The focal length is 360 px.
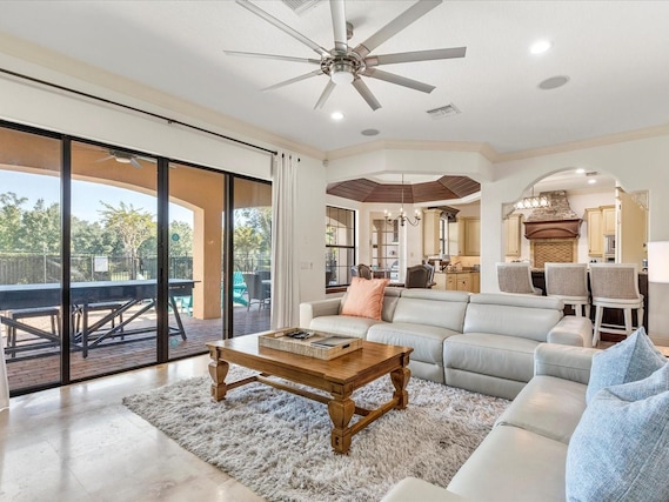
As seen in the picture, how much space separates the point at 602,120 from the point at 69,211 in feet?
19.0

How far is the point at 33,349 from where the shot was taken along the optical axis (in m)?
3.25

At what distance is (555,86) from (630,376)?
302 centimetres

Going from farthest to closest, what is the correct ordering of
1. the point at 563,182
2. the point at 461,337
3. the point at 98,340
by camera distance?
the point at 563,182 → the point at 98,340 → the point at 461,337

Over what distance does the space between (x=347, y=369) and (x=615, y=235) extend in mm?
7809

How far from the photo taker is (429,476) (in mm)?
1889

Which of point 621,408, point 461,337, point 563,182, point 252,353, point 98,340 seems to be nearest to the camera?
point 621,408

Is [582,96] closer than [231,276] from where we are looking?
Yes

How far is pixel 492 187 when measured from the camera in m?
5.74

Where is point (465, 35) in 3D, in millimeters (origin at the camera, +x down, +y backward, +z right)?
(-1610, -2684, 977)

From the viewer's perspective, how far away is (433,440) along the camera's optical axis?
2.24 meters

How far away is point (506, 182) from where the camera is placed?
5.62 m

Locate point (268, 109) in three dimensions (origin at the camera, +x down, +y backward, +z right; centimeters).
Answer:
(-162, -414, -75)

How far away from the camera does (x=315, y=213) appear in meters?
5.64

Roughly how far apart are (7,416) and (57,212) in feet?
5.52

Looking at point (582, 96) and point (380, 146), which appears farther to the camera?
point (380, 146)

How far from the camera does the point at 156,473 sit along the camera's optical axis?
197 cm

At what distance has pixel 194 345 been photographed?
4.40 metres

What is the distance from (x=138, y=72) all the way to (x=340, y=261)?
5.53 m

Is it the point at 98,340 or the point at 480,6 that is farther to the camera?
the point at 98,340

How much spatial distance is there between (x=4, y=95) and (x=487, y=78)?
13.3 feet

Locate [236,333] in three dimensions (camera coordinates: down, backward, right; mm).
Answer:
(1084, -4761, -1285)

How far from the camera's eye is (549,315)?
3146 mm
